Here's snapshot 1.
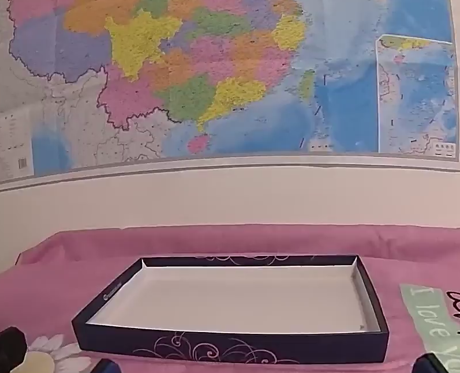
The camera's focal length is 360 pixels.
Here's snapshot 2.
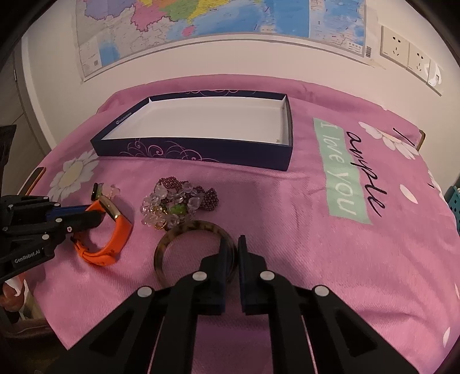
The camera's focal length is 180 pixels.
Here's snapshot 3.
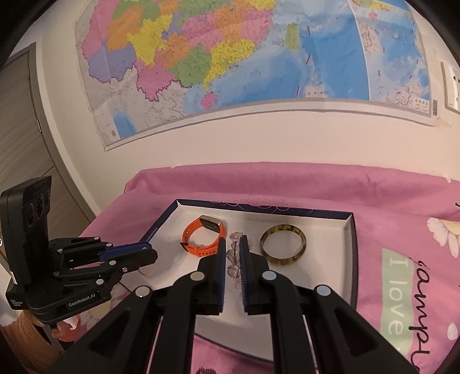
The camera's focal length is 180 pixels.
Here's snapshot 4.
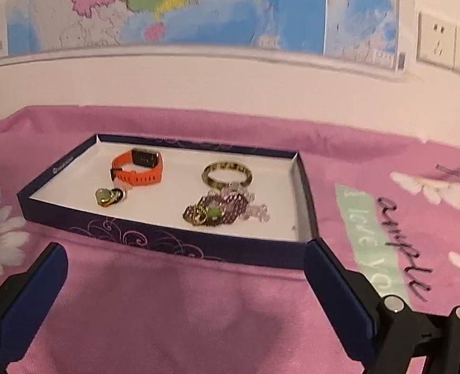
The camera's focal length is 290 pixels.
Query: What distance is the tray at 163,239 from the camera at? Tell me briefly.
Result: 238 mm.
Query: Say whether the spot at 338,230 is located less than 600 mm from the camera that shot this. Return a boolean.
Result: True
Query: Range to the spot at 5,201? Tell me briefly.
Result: Close to 275 mm.
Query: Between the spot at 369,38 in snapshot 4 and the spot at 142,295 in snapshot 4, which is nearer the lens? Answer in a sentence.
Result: The spot at 142,295 in snapshot 4 is closer to the camera.
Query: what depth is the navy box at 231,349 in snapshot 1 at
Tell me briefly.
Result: 277 mm, roughly.
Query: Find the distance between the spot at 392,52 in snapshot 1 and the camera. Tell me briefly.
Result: 479 mm.
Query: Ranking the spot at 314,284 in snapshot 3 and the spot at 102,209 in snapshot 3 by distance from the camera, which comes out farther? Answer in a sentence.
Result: It's the spot at 102,209 in snapshot 3.
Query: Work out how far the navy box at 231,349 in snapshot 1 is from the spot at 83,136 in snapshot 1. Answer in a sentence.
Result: The distance is about 490 mm.
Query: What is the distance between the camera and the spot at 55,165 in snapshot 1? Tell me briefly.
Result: Maybe 634 mm.
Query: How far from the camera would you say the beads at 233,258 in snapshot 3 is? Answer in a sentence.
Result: It's 147 mm away.
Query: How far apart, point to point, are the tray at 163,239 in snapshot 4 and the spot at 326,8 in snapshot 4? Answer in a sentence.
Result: I get 408 mm.
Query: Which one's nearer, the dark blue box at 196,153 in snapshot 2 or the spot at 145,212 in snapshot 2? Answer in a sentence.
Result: The spot at 145,212 in snapshot 2 is nearer.
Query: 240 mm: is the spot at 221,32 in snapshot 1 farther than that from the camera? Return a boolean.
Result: True
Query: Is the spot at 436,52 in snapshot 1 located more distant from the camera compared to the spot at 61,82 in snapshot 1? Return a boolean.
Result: False
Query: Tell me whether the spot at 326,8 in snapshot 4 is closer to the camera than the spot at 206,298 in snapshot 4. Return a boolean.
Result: False
